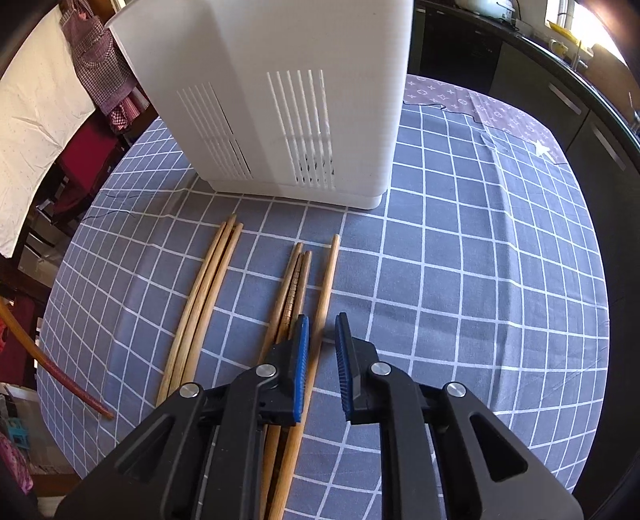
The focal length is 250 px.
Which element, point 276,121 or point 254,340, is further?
point 254,340

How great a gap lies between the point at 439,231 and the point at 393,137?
0.073 m

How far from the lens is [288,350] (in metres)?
0.094

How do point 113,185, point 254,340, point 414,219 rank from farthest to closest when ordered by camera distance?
1. point 113,185
2. point 414,219
3. point 254,340

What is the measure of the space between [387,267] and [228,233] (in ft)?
0.346

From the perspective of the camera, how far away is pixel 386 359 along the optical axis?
0.392 feet

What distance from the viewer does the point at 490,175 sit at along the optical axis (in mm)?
160

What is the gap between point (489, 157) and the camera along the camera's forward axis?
169mm

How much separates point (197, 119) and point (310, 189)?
82 millimetres

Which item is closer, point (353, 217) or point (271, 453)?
point (271, 453)

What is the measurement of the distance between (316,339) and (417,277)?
2.64 inches

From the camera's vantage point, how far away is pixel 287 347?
0.096m

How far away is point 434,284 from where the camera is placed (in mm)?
132

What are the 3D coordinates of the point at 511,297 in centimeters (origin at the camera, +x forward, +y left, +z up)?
(12.1, -12.4, -2.1)

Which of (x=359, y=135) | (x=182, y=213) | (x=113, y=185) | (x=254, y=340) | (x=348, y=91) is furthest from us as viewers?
(x=113, y=185)

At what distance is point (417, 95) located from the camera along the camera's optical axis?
8.54 inches

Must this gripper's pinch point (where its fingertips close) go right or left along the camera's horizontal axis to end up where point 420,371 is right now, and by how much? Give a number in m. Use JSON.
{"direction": "right", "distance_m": 0.053}

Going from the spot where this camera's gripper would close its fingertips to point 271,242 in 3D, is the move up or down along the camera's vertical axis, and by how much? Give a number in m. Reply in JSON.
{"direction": "up", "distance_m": 0.050}

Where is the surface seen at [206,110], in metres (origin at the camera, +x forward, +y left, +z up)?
(0.099, 0.058, 0.079)

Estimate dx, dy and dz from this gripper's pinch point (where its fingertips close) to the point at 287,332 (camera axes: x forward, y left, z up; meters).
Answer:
(0.000, 0.018, -0.001)

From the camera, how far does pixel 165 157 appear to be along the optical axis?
21.8cm

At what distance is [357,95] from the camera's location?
0.262 feet

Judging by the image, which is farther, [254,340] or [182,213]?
[182,213]

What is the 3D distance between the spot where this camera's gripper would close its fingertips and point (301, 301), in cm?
2.0

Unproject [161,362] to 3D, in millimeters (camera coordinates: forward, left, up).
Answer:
(129, 103, -65)

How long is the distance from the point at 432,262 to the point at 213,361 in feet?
0.470

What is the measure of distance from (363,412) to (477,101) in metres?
0.348
